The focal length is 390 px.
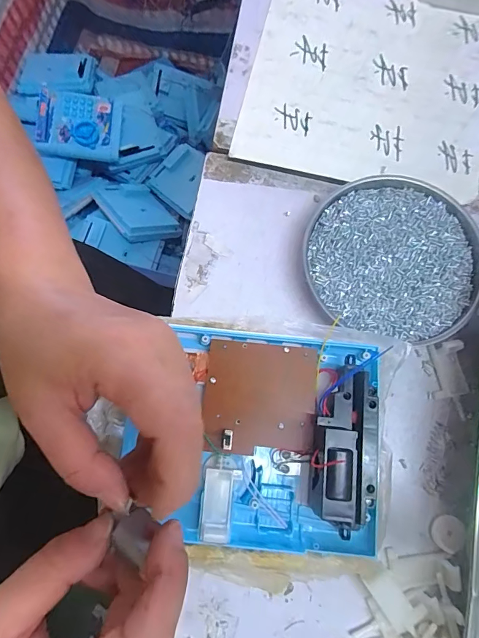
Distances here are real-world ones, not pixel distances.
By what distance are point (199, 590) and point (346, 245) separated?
0.273 metres

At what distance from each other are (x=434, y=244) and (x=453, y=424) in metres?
0.139

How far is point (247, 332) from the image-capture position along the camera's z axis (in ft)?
0.878

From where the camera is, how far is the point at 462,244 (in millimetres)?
313

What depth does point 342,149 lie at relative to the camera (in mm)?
344

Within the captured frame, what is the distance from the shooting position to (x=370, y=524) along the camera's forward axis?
24.0cm

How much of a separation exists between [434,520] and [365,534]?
0.071 metres

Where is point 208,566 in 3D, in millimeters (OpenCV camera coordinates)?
(-19, 149, 229)

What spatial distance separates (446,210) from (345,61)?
0.175 m

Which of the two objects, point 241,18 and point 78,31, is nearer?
point 241,18

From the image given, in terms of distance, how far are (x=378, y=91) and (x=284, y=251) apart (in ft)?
0.581

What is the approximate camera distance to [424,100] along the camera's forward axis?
36.6cm

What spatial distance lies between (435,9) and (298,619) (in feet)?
1.767

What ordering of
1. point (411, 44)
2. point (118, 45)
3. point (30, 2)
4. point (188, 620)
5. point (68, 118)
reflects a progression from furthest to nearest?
point (118, 45) > point (30, 2) > point (68, 118) > point (411, 44) > point (188, 620)

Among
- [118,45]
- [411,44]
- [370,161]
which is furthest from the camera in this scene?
[118,45]

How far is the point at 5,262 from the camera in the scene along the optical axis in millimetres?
198

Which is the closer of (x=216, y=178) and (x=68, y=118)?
(x=216, y=178)

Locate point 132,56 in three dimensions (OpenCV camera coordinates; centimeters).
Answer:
(-31.5, -76.8, 116.5)

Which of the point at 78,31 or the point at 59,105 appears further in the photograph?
the point at 78,31

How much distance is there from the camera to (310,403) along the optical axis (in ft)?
0.850

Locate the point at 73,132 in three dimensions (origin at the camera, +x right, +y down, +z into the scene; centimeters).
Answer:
(-33.0, -37.1, 78.2)

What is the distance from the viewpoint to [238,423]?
0.254 metres

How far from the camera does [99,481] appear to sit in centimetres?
16.6
